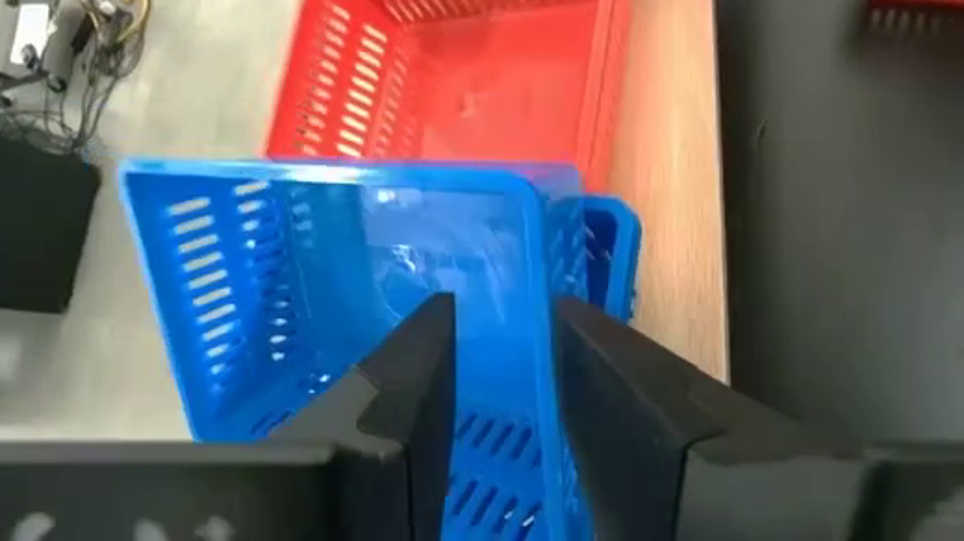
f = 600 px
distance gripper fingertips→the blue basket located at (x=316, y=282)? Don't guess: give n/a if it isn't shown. The gap from the gripper tips to the blue basket located at (x=316, y=282) is around 5.9 in.
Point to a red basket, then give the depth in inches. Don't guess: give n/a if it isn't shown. (x=445, y=60), 12.1 in
